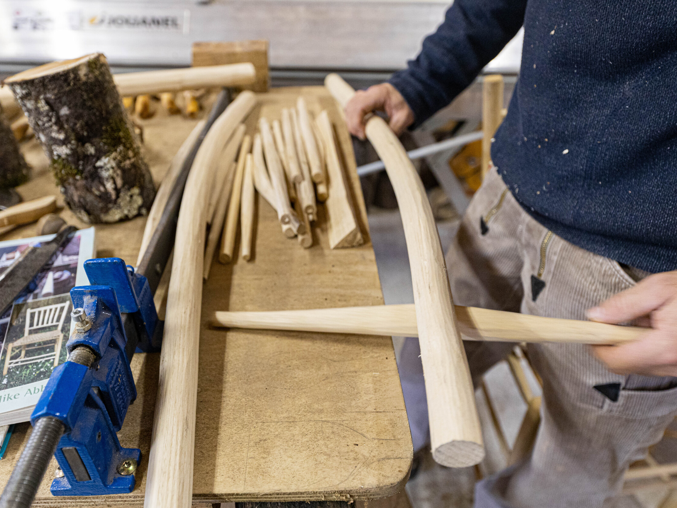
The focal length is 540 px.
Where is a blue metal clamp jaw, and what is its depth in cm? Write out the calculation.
Location: (99, 381)
Edge pixels: (81, 495), (120, 260)
Apparent size = sqrt((120 - 81)^2 + (495 - 260)^2) = 238 px
Real size ≈ 19.6 cm
Distance from the camera = focal length * real size / apparent size = 540 * 19.6 / 238 = 44.5 cm
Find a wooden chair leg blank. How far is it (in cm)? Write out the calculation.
Location: (408, 325)
Edge pixels: (216, 316), (646, 331)
Apparent size = sqrt((646 - 216)^2 + (331 - 316)^2) = 430 px
Real size ≈ 42.7 cm
Distance from the camera = focal length * real size / apparent size = 540 * 42.7 / 430 = 53.6 cm
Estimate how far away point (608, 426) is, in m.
0.617
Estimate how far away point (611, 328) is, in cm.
50.9
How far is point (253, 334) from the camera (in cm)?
56.2
